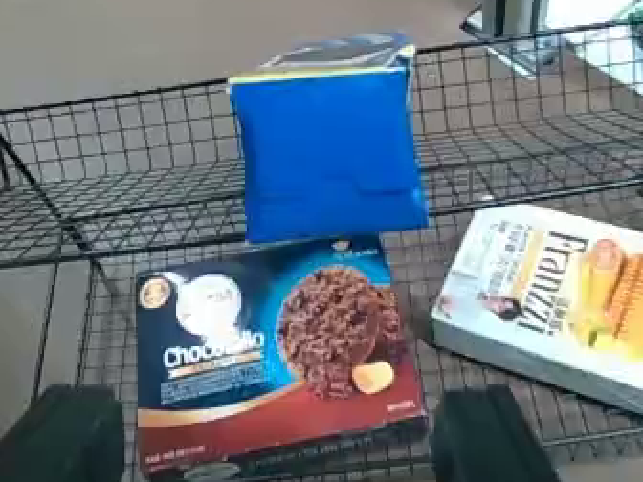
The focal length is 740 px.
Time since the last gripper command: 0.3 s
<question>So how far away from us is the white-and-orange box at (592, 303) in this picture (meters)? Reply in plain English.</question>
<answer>Maybe 0.428 m.</answer>
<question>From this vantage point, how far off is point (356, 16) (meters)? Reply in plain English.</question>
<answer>Close to 0.653 m.</answer>
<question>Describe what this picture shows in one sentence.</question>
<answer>A wire rack holds a dark box with a chocolate snack pictured on it, a white Franzzi box and a blue package, with dark gripper fingers at the bottom edge.</answer>
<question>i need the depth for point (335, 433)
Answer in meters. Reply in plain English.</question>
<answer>Roughly 0.400 m.</answer>
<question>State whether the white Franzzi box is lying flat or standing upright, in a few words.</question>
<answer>Lying flat</answer>
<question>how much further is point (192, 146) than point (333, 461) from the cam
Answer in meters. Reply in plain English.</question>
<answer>0.155 m behind.</answer>
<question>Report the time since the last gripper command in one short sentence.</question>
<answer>The last gripper command was 0.3 s ago.</answer>
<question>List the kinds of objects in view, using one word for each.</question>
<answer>Box, package, rack, gripper</answer>
